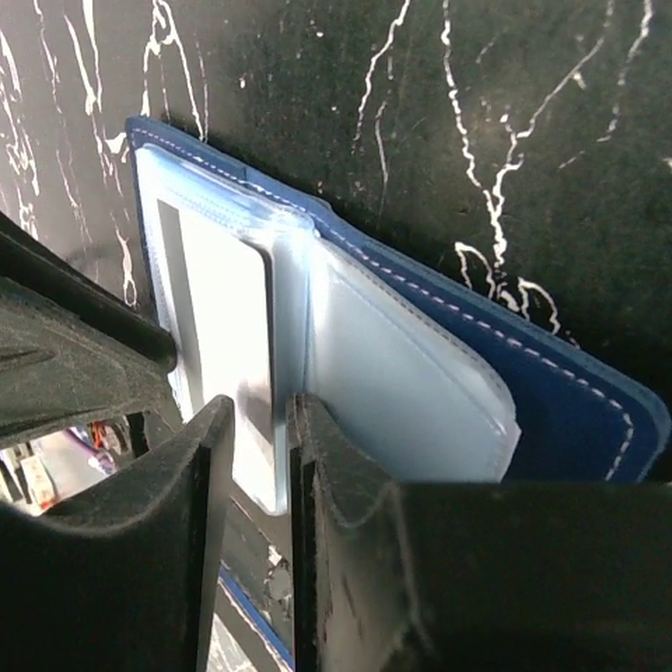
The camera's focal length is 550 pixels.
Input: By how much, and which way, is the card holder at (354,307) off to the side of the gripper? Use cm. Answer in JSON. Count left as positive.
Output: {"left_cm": -2.1}
